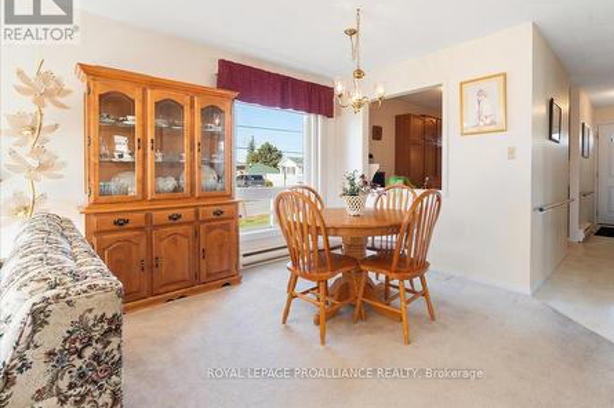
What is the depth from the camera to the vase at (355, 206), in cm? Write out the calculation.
Edges: (343, 199), (366, 199)
True size across the line of sight ≈ 18.0 cm
Apparent size = 366 − 343 = 23 px
Focal length ≈ 320 px
Distance from the camera = focal length × true size ÷ apparent size = 320 × 18.0 ÷ 23 = 250.4 cm
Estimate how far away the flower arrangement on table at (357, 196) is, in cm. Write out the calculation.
Edges: (357, 170), (352, 215)
True size across the line of sight ≈ 36.2 cm
Apparent size = √((357 − 352)² + (215 − 170)²) = 45 px
Distance from the camera = focal length × true size ÷ apparent size = 320 × 36.2 ÷ 45 = 257.4 cm
